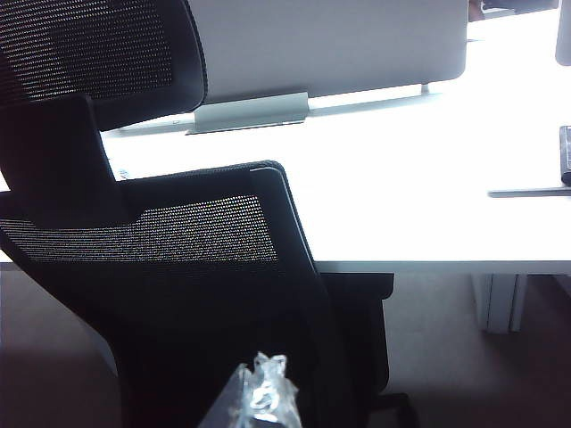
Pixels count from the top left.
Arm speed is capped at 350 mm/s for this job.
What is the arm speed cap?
350 mm/s
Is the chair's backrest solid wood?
No, it's mesh.
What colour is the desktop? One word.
White
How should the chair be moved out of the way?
Push its frame gently, don't lift it.
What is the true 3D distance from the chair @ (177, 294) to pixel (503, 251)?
459 millimeters
